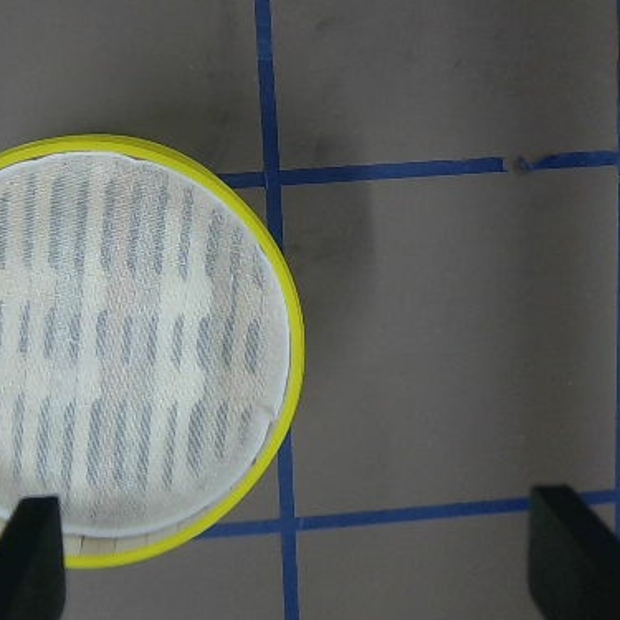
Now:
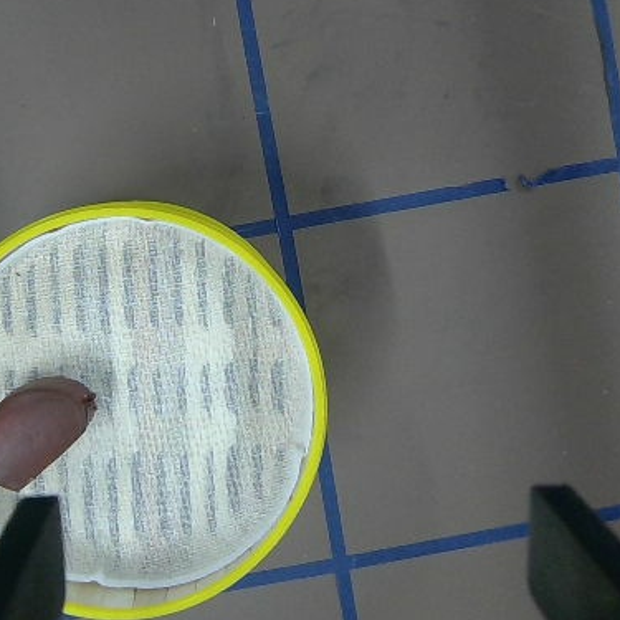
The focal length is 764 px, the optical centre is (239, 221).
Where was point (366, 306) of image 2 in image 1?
[346, 272]
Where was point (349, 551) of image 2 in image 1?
[298, 513]
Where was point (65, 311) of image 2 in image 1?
[37, 245]
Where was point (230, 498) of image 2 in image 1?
[190, 454]
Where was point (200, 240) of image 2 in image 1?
[190, 186]
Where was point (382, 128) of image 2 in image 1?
[387, 90]
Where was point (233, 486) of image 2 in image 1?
[195, 443]
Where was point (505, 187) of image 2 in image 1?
[502, 167]
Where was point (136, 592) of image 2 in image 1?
[84, 540]
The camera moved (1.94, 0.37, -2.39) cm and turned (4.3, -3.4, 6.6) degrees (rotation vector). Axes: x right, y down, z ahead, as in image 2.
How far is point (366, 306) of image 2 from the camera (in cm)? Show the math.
In image 1: (346, 272)
Lens distortion: small
With the camera's turn undone = (346, 272) rotated by (-4.3, 3.4, -6.6) degrees = (402, 315)
Disparity in x = 402 - 366 = 36 px
Pixels from centre = 402 - 239 = 163 px
Depth = (focal length * move right - pixels from centre * move ahead) / disparity = (764 * 1.94 - 163 * (-2.39)) / 36 = (1482.16 - (-389.57)) / 36 = 1871.73 / 36 = 52.0 cm
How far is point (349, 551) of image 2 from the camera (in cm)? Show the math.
In image 1: (298, 513)
Lens distortion: small
With the camera's turn undone = (298, 513) rotated by (-4.3, 3.4, -6.6) degrees = (384, 571)
Disparity in x = 384 - 349 = 35 px
Pixels from centre = 384 - 239 = 145 px
Depth = (focal length * move right - pixels from centre * move ahead) / disparity = (764 * 1.94 - 145 * (-2.39)) / 35 = (1482.16 - (-346.55)) / 35 = 1828.71 / 35 = 52.2 cm
